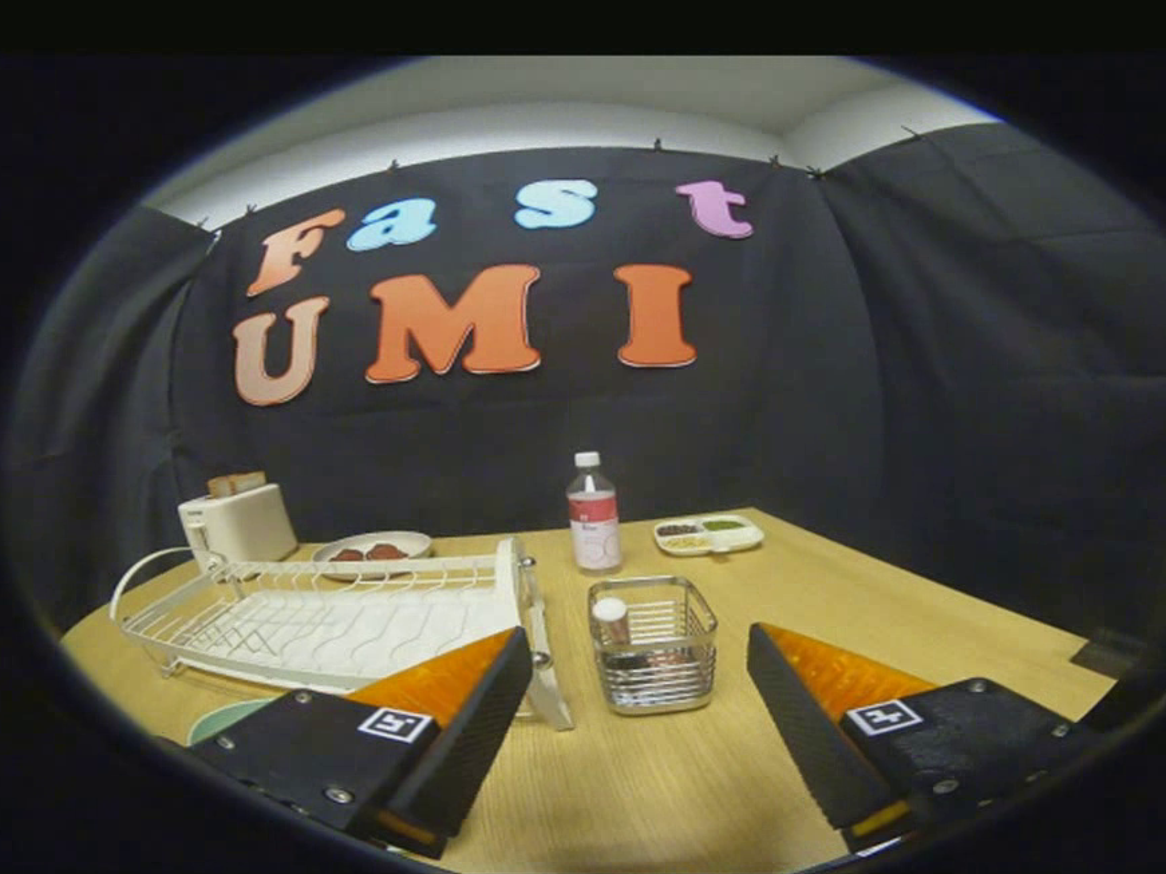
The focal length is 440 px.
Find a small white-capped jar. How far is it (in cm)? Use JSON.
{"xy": [612, 620], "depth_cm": 23.5}
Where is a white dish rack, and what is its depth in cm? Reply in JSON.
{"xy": [331, 627], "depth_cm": 36.8}
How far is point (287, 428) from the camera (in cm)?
71.2
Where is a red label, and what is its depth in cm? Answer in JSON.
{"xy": [593, 513], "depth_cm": 52.8}
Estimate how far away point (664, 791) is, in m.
0.179
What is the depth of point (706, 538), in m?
0.643
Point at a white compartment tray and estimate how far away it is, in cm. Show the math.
Position in the image: (708, 533)
Endpoints: (655, 539), (763, 531)
Apparent size = sqrt((763 - 655)^2 + (539 - 531)^2) = 108 px
True size ≈ 16.7 cm
Depth = focal length * true size / apparent size = 440 * 16.7 / 108 = 68.0 cm
